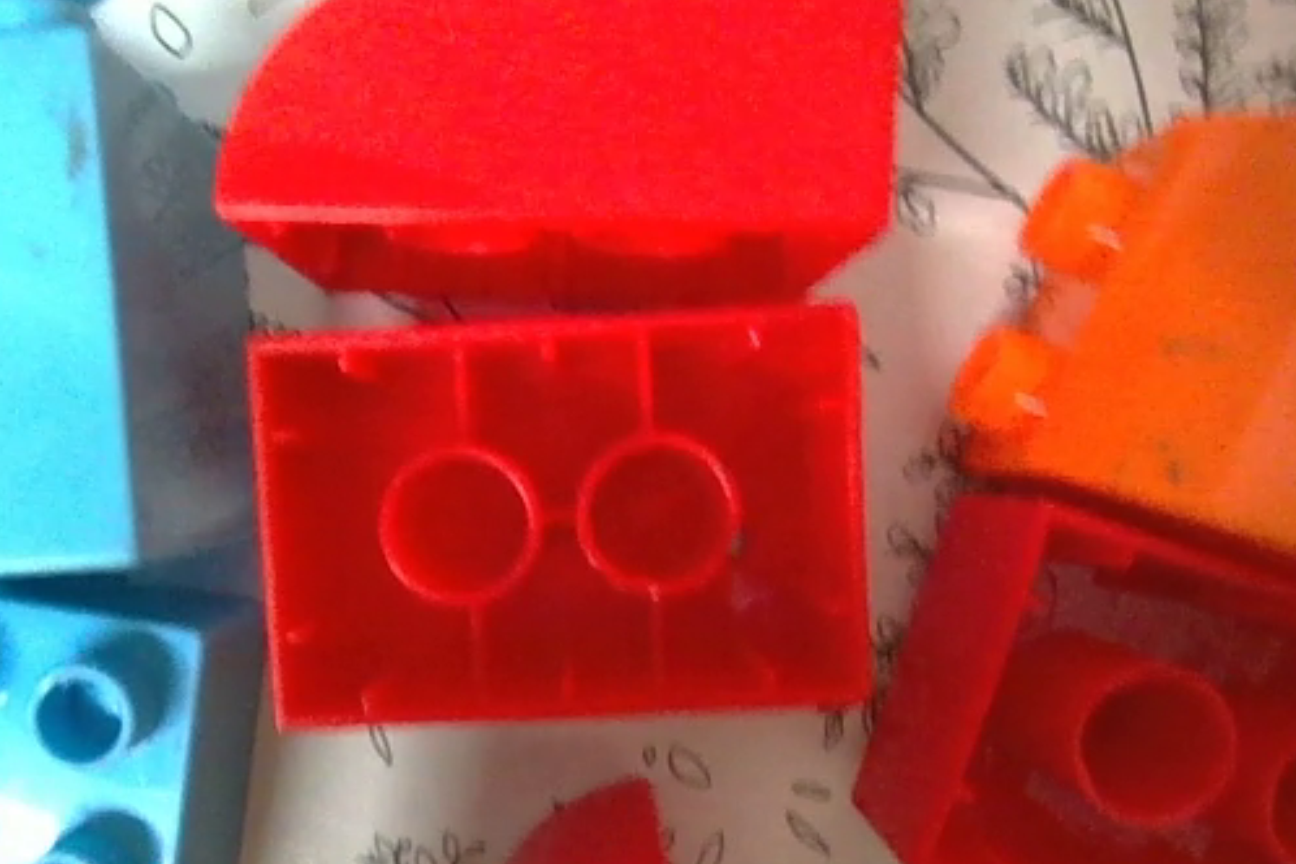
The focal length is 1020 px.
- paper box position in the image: paper box not visible
- upturned red brick in frame: 1
- orange brick (x, y): column 1201, row 368
